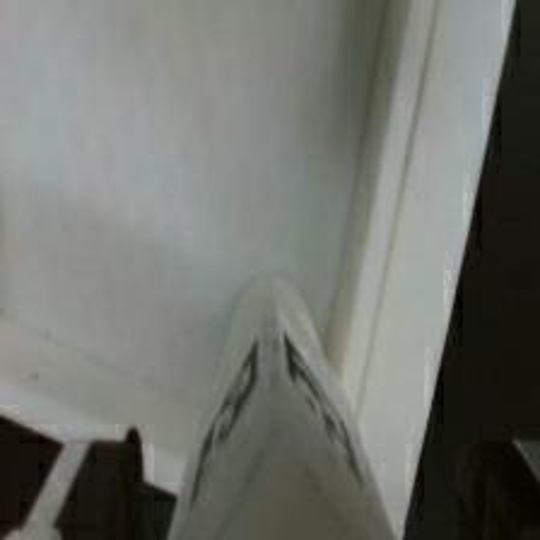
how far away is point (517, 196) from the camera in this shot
5.5in
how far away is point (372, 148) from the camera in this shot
4.8in
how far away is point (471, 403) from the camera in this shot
5.8in
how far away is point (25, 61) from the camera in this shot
5.1in
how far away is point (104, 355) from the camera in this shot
5.5in
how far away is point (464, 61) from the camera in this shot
4.3in
